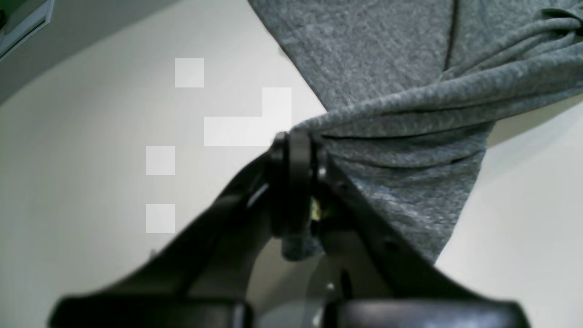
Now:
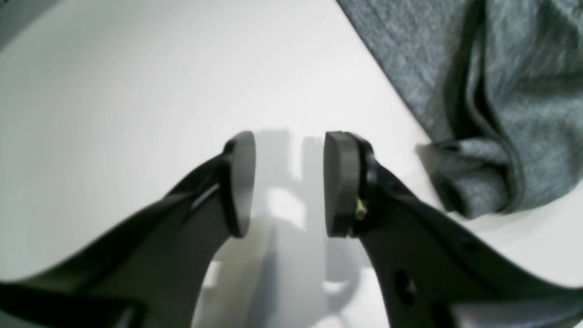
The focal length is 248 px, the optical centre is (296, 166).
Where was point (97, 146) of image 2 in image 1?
[78, 180]
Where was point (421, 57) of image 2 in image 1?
[349, 88]
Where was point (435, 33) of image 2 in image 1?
[357, 71]
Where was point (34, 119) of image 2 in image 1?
[13, 162]
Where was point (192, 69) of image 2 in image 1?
[170, 108]
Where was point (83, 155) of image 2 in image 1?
[63, 189]
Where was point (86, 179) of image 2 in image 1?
[66, 211]
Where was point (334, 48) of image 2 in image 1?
[285, 86]
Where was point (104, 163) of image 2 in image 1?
[84, 195]
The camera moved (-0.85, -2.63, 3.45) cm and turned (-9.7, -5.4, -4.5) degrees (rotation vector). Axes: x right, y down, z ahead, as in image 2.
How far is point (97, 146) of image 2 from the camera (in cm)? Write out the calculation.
Match in image 1: (78, 180)
Lens distortion: small
Corrected for the turn = (78, 180) rotated by (9.7, 5.4, 4.5) degrees = (116, 123)
Parallax in y = 123 - 146 = -23 px
Pixels from centre = 123 - 166 = -43 px
Depth = (focal length * move down - pixels from centre * move ahead) / parallax = (248 * (-2.63) - (-43) * 3.45) / (-23) = (-652.24 - (-148.35)) / (-23) = -503.89 / (-23) = 21.9 cm
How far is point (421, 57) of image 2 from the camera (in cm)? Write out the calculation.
Match in image 1: (349, 88)
Lens distortion: small
Corrected for the turn = (349, 88) rotated by (9.7, 5.4, 4.5) degrees = (387, 42)
Parallax in x = 387 - 421 = -34 px
Pixels from centre = 387 - 296 = 91 px
Depth = (focal length * move right - pixels from centre * move ahead) / parallax = (248 * (-0.85) - 91 * 3.45) / (-34) = (-210.8 - 313.95) / (-34) = -524.75 / (-34) = 15.4 cm
